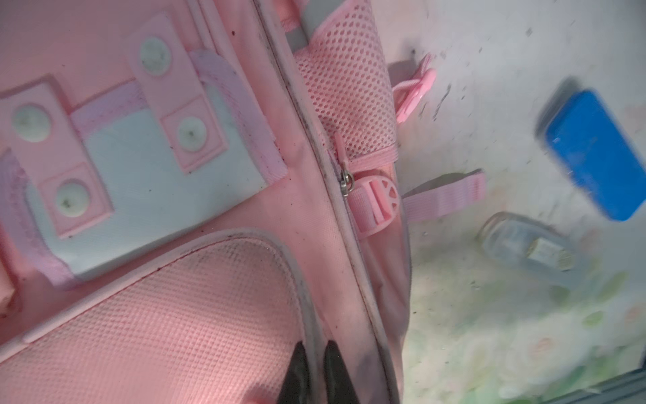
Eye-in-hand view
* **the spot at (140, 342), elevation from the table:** 9.9cm
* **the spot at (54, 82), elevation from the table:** 6.2cm
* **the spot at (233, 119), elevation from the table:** 7.4cm
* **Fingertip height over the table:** 11.6cm
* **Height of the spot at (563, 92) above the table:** 0.0cm
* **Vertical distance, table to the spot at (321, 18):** 6.0cm
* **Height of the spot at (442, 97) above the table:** 0.0cm
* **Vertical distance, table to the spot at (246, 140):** 7.5cm
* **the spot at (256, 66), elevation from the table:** 6.5cm
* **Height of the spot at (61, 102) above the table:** 6.5cm
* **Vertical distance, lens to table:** 19.1cm
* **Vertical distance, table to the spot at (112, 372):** 9.9cm
